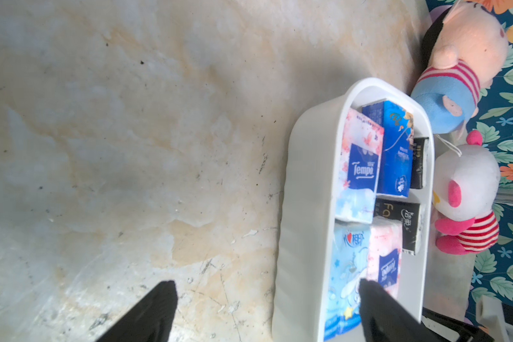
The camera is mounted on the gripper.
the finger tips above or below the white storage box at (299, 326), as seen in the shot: Above.
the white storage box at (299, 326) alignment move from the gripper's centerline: 0.019m right, 0.071m down.
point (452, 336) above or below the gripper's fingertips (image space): Below.
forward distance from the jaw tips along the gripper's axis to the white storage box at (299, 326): 0.025m.
